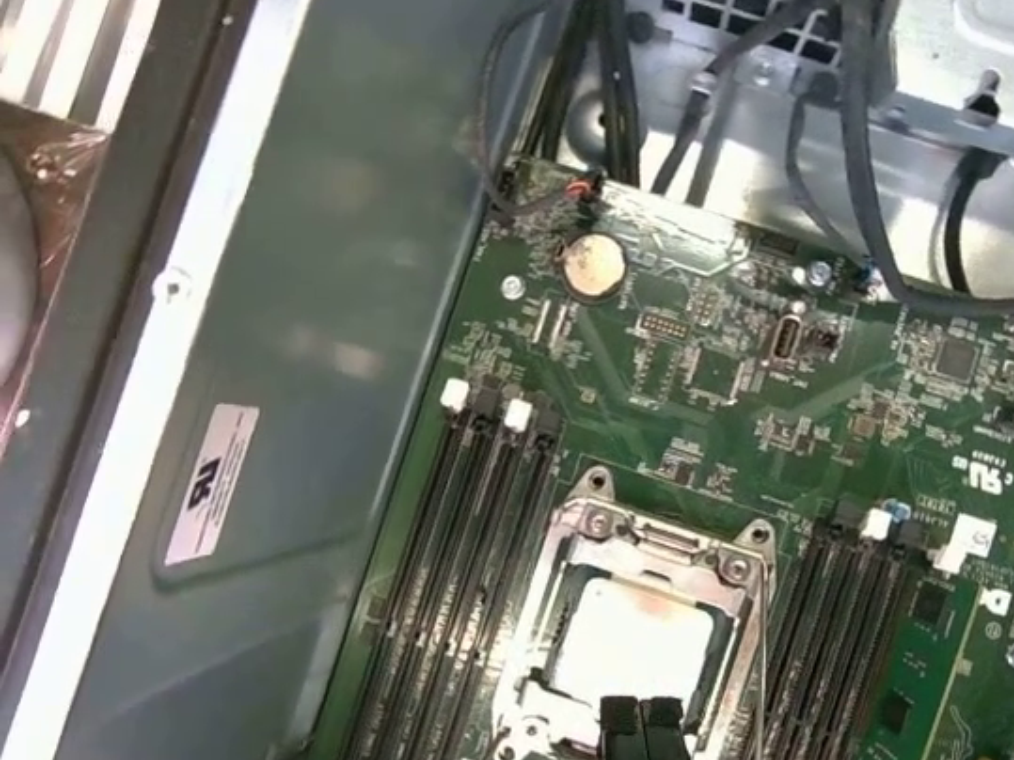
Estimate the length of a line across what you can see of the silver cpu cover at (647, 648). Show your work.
True size ~ 7.6 cm
Endpoints: (521, 608), (747, 681)
Size in the image = sqrt((747 - 521)**2 + (681 - 608)**2) = 237 px
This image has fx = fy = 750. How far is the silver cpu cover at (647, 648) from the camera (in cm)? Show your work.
Distance = focal length * true size / size in the image = 750 * 7.6 / 237 = 24.1 cm
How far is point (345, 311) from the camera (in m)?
0.17
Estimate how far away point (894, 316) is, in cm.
24.5
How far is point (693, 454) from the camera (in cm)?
24.4
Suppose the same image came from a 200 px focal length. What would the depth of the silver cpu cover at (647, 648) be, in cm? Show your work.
Distance = focal length * true size / size in the image = 200 * 7.6 / 237 = 6.4 cm
